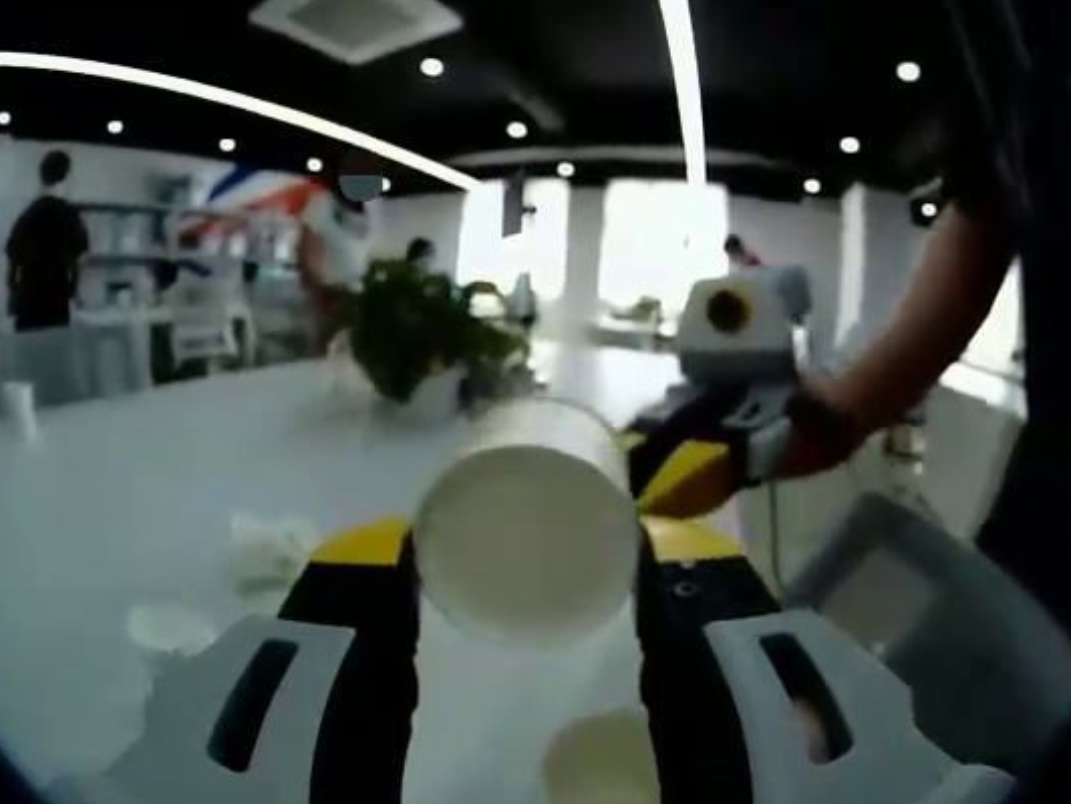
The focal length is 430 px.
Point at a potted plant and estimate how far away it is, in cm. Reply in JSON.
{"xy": [415, 329], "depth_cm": 70.5}
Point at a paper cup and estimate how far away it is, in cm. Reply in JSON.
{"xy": [526, 532], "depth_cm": 8.7}
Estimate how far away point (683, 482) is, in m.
0.181
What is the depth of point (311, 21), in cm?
169.1
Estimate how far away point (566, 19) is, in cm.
234.3
